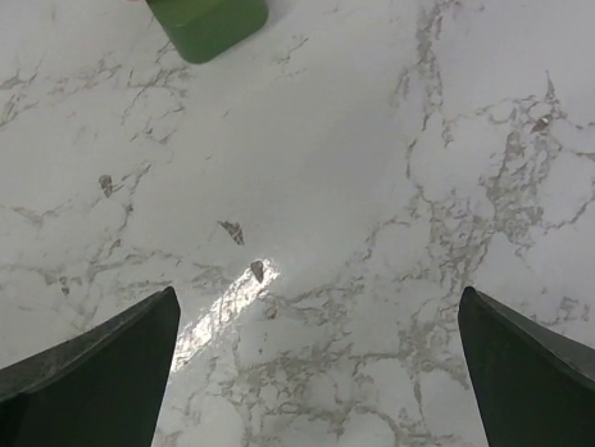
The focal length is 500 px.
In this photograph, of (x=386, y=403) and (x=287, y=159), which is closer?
(x=386, y=403)

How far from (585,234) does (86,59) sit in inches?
9.31

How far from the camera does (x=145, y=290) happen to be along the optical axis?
0.217m

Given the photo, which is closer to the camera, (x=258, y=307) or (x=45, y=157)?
(x=258, y=307)

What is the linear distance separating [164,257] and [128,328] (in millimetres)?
105

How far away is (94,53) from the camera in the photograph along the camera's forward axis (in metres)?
0.243

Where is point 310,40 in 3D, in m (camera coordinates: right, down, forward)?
(0.006, -0.083, 0.230)

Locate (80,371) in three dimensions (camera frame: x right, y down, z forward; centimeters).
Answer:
(-4.0, 2.7, 9.3)

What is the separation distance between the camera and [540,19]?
0.219 metres

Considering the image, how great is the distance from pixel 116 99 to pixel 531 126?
0.611ft

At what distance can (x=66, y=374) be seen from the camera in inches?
3.53

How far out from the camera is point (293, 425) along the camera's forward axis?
0.199 meters

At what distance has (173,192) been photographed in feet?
0.736

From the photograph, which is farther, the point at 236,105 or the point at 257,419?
the point at 236,105

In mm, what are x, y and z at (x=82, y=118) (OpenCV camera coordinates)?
(-99, -48, 237)

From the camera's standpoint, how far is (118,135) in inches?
9.17

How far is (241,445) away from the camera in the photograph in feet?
0.656

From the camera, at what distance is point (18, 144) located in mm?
238

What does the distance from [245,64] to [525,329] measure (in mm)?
174

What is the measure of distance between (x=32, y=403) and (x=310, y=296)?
137 mm
